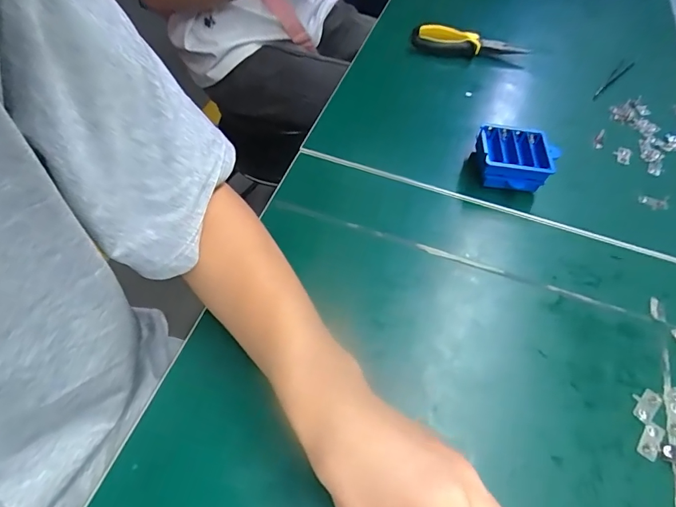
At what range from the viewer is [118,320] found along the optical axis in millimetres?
300

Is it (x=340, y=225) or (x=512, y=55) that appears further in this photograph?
(x=512, y=55)

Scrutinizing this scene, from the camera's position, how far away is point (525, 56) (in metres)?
0.597

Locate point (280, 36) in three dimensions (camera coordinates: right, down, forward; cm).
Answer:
(-11.0, -41.2, 81.8)

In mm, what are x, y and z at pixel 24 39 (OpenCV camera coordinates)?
(-127, -87, 174)

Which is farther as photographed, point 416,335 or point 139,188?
point 416,335

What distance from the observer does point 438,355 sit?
0.345 meters

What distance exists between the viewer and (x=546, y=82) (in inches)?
22.20

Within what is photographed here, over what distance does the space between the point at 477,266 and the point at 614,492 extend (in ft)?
0.630

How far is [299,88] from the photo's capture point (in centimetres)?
77.3

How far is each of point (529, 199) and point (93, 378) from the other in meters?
0.430

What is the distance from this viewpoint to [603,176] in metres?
0.478

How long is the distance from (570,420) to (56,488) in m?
0.386

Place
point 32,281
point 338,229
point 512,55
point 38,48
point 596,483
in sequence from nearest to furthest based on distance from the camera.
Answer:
1. point 38,48
2. point 32,281
3. point 596,483
4. point 338,229
5. point 512,55

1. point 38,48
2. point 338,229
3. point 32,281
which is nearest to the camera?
point 38,48

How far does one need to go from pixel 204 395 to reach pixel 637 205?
0.469 m

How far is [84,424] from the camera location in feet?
1.123

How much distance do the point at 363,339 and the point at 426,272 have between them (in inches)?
3.46

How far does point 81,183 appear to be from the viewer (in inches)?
8.94

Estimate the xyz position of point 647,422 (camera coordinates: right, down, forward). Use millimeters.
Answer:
(234, 127, 325)

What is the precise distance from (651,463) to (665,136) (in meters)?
0.406

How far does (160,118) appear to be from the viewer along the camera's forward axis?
0.260 metres

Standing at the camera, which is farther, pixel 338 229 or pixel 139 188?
pixel 338 229
